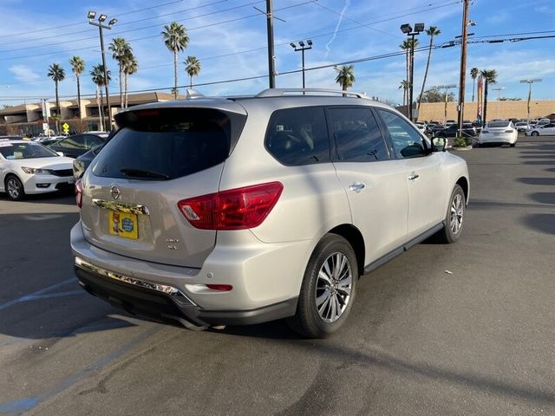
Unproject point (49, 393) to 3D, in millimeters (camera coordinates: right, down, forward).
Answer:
(-1484, 1207, 2963)

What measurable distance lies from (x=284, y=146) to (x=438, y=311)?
207 centimetres

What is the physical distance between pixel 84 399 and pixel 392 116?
375cm

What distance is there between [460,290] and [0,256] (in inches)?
229

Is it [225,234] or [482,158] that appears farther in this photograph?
[482,158]

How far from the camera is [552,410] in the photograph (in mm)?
2617

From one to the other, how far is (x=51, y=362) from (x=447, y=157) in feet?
16.0

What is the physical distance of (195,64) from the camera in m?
57.1

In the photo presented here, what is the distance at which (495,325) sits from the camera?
369 centimetres

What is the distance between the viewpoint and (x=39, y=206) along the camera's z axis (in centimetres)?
1027

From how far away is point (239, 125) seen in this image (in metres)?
2.98

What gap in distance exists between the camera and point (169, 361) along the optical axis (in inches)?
130

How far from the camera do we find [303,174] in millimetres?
3176

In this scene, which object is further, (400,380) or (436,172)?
(436,172)

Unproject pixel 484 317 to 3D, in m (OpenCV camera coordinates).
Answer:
(1.75, 0.93, 3.84)

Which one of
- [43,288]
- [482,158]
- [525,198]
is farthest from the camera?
[482,158]

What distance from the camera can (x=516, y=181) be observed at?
458 inches

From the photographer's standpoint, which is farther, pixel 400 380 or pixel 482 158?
pixel 482 158

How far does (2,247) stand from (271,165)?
5468 millimetres

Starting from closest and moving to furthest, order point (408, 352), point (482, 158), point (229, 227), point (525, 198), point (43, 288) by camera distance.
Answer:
point (229, 227)
point (408, 352)
point (43, 288)
point (525, 198)
point (482, 158)

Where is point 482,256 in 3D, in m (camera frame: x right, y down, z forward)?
(2.49, 0.58, 5.52)

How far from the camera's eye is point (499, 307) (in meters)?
4.04

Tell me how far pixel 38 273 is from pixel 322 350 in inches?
147
